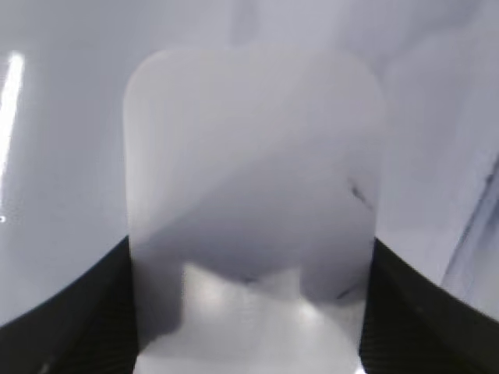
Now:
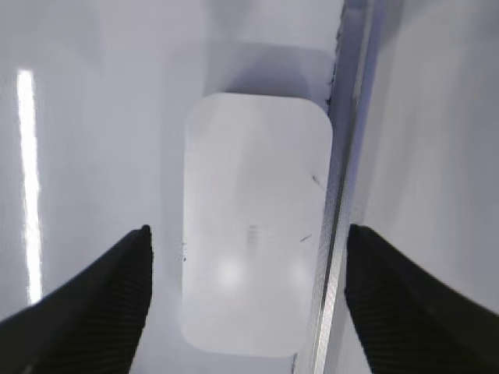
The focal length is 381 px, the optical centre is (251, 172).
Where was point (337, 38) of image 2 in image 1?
out of view
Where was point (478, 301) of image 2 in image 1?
out of view
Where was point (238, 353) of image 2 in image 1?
out of view
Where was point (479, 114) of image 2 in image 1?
out of view
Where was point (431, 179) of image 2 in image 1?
out of view
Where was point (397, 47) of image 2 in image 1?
out of view
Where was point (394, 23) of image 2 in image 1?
out of view
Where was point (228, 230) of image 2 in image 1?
hidden
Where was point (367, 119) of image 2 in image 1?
out of view
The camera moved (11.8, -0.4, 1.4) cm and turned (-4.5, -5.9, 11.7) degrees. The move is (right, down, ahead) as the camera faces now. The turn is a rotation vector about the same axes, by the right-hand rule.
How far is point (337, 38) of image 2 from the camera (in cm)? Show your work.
Match in image 1: out of view, so can't triangulate
Estimated depth ≈ 16.7 cm
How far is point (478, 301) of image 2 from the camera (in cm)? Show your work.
Match in image 1: out of view, so can't triangulate
Estimated depth ≈ 21.6 cm
